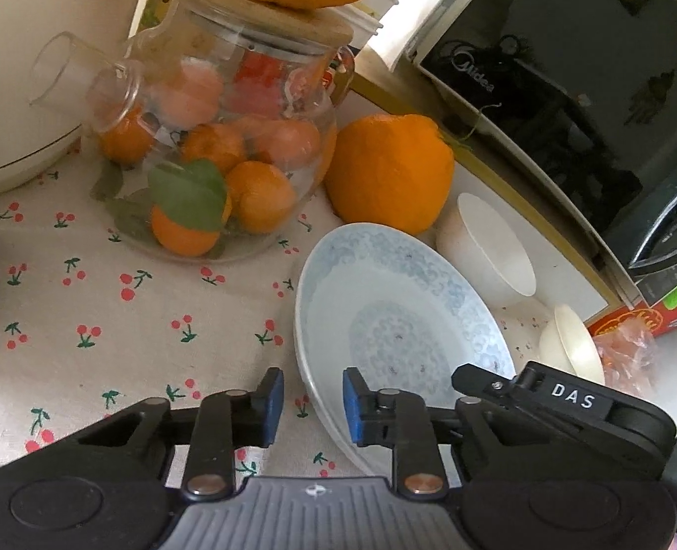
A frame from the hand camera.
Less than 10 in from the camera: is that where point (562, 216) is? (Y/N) N
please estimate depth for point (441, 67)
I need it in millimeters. 229 mm
